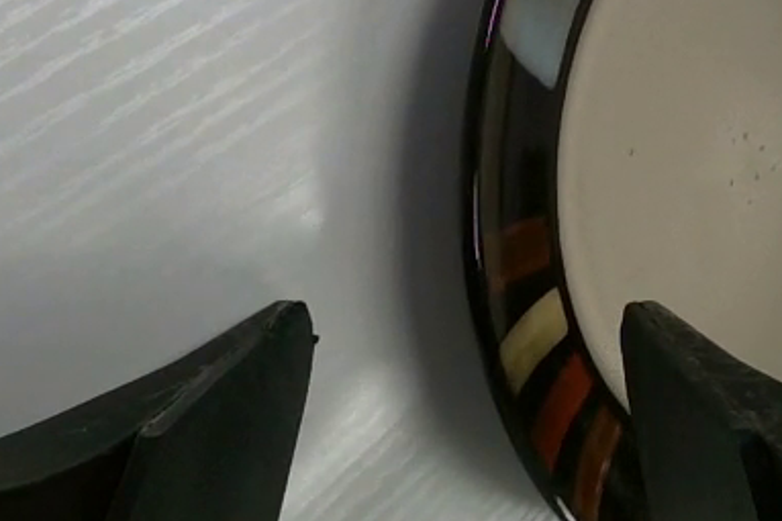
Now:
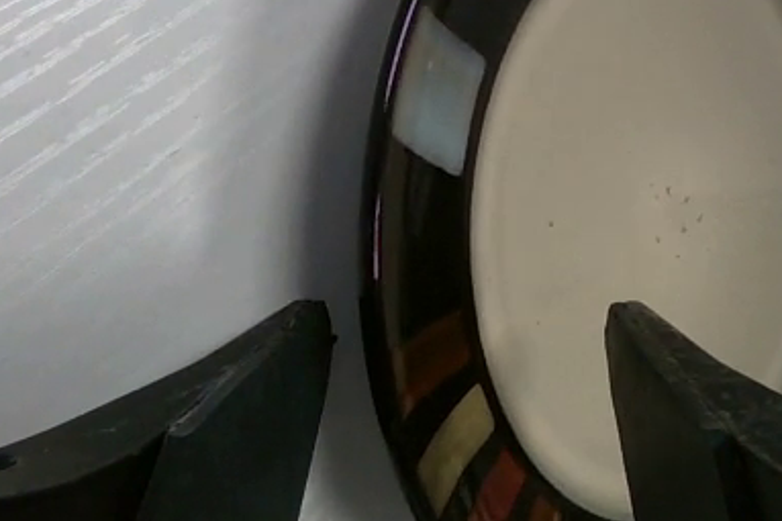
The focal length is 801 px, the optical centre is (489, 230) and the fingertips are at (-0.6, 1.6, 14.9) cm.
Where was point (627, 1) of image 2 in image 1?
out of view
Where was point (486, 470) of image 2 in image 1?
[557, 370]
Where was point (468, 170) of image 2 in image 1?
[560, 88]
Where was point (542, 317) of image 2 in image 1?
[617, 240]
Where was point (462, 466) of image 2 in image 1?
[534, 361]
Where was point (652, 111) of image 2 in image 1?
[735, 57]
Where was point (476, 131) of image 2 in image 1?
[570, 54]
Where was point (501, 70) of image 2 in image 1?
out of view
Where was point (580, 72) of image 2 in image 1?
[669, 10]
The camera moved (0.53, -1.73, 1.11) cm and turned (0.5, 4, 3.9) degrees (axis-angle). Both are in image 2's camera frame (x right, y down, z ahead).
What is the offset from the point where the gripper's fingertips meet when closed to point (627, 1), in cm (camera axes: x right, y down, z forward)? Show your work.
Same point in image 1: out of view, so can't triangulate
Estimated depth ~ 19.3 cm
Right of the camera = (x - centre x) * depth / focal length = (627 - 489) * 19.3 / 801 = 3.3 cm
Down from the camera = (y - centre y) * depth / focal length = (1 - 230) * 19.3 / 801 = -5.5 cm
Offset = (right, down, depth) - fingertips = (3.3, -5.5, 19.3) - (-0.6, 1.6, 14.9) = (3.9, -7.1, 4.4) cm
Between the fingers? no
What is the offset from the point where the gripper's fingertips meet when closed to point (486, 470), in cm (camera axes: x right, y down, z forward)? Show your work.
Same point in image 1: (557, 370)
Lens distortion: small
Without the rotation = (557, 370) rotated by (-0.5, -4, -3.9) degrees = (511, 374)
Shift in y = 374 - 470 = -96 px
Pixels from centre = 374 - 230 = 144 px
Depth = (focal length * move down - pixels from centre * move ahead) / shift = (801 * (-1.73) - 144 * 1.11) / (-96) = (-1385.73 - 159.84) / (-96) = -1545.57 / (-96) = 16.1 cm
Right of the camera = (x - centre x) * depth / focal length = (486 - 489) * 16.1 / 801 = -0.1 cm
Down from the camera = (y - centre y) * depth / focal length = (470 - 230) * 16.1 / 801 = 4.8 cm
Offset = (right, down, depth) - fingertips = (-0.1, 4.8, 16.1) - (-0.6, 1.6, 14.9) = (0.5, 3.2, 1.2) cm
Between the fingers? no
